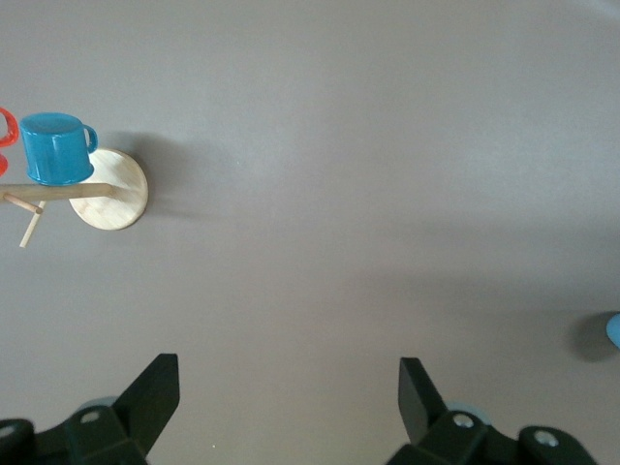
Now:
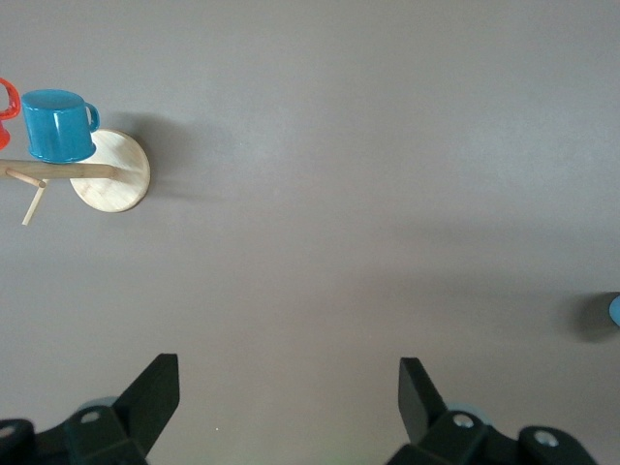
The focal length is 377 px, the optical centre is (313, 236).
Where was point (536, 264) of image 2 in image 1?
[533, 282]
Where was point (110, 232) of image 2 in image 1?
[109, 249]
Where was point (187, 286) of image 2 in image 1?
[185, 303]
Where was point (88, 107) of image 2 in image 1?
[86, 128]
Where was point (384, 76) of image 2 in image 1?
[380, 95]
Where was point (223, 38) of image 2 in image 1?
[220, 58]
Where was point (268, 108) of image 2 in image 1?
[266, 127]
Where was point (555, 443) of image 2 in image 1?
on the gripper
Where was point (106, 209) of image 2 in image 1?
[104, 227]
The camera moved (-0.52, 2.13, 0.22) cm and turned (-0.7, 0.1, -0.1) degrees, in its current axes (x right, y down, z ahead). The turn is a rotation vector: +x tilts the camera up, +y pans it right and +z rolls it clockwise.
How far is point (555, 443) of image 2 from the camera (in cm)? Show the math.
Same point in image 1: it moves with the camera, so can't triangulate
Depth by eye ≈ 9.3 cm
